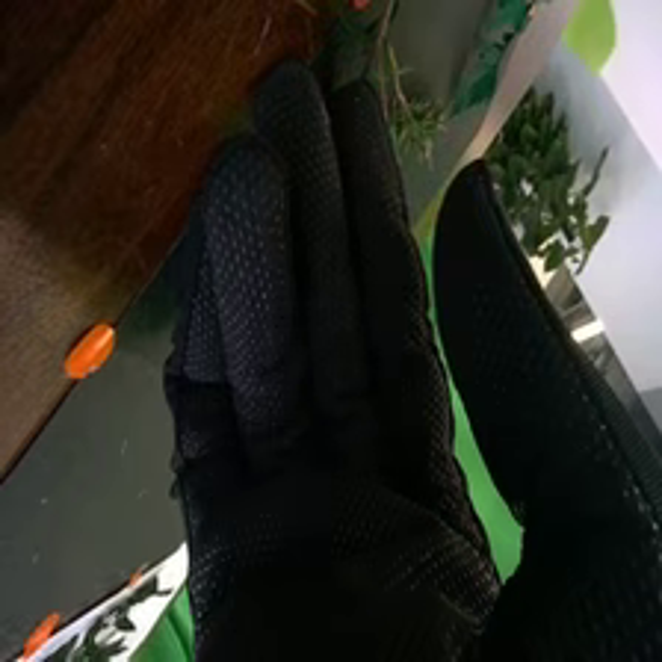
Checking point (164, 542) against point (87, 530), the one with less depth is point (87, 530).
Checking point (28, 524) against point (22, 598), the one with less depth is point (28, 524).
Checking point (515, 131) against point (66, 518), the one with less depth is point (66, 518).
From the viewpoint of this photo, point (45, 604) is 16 centimetres away.
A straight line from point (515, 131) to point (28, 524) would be 309 centimetres long.
